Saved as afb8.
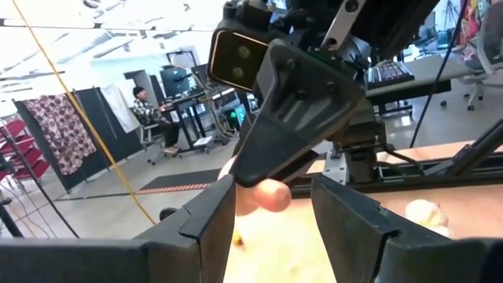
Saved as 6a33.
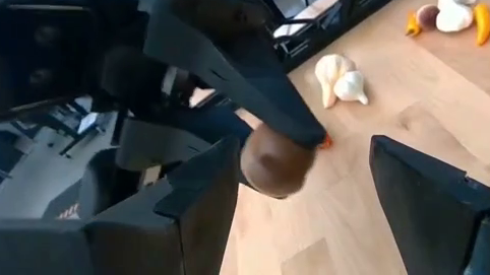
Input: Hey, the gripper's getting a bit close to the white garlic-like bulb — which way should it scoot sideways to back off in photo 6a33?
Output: left
